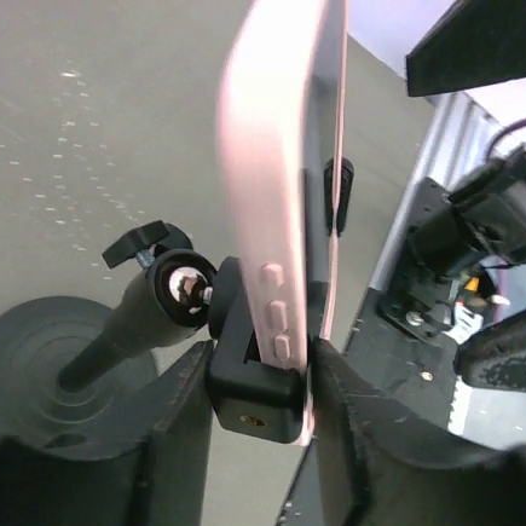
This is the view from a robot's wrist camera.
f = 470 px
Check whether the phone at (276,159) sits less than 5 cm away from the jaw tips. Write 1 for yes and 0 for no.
0
